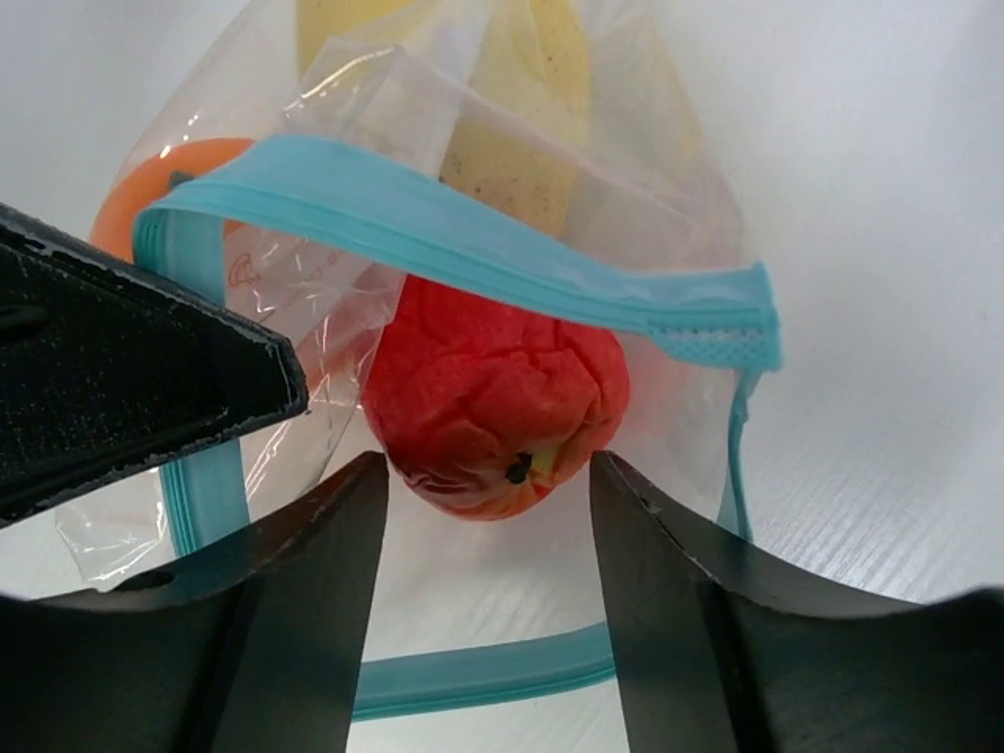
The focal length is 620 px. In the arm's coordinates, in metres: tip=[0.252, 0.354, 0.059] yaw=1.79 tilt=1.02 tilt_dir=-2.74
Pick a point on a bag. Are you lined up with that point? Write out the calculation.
Bag: at (476, 148)
Spot straight below the gripper: (486, 464)
Error right in the image ~ -0.013 m
Error up in the image ~ 0.095 m
Image right, in the arm's axes = (cos(yaw), sin(yaw)) = (cos(1.79), sin(1.79)) = (-0.217, 0.976)
Image up, in the arm's axes = (-sin(yaw), cos(yaw)) = (-0.976, -0.217)
Move = error right * image right + error up * image up = -0.013 * (-0.217, 0.976) + 0.095 * (-0.976, -0.217) = (-0.090, -0.033) m
Goal = tip + move = (0.252, 0.354) + (-0.090, -0.033) = (0.162, 0.321) m
Length of the move = sqrt((-0.090)**2 + (-0.033)**2) = 0.096 m
Lined up (within 0.02 m)? 0.096 >= 0.02, so no
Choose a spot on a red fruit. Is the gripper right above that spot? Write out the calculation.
Red fruit: at (490, 399)
Spot straight below the gripper: (486, 464)
Error right in the image ~ 0.007 m
Error up in the image ~ 0.014 m
Image right, in the arm's axes = (cos(yaw), sin(yaw)) = (cos(1.79), sin(1.79)) = (-0.217, 0.976)
Image up, in the arm's axes = (-sin(yaw), cos(yaw)) = (-0.976, -0.217)
Move = error right * image right + error up * image up = 0.007 * (-0.217, 0.976) + 0.014 * (-0.976, -0.217) = (-0.015, 0.004) m
Goal = tip + move = (0.252, 0.354) + (-0.015, 0.004) = (0.237, 0.358) m
Length of the move = sqrt((-0.015)**2 + 0.004**2) = 0.016 m
Lined up (within 0.02 m)? 0.016 < 0.02, so yes
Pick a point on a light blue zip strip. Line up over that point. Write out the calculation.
Light blue zip strip: at (325, 192)
Spot straight below the gripper: (486, 464)
Error right in the image ~ -0.005 m
Error up in the image ~ 0.040 m
Image right, in the arm's axes = (cos(yaw), sin(yaw)) = (cos(1.79), sin(1.79)) = (-0.217, 0.976)
Image up, in the arm's axes = (-sin(yaw), cos(yaw)) = (-0.976, -0.217)
Move = error right * image right + error up * image up = -0.005 * (-0.217, 0.976) + 0.040 * (-0.976, -0.217) = (-0.038, -0.014) m
Goal = tip + move = (0.252, 0.354) + (-0.038, -0.014) = (0.214, 0.340) m
Length of the move = sqrt((-0.038)**2 + (-0.014)**2) = 0.040 m
Lined up before the move (within 0.02 m)? 0.040 >= 0.02, so no
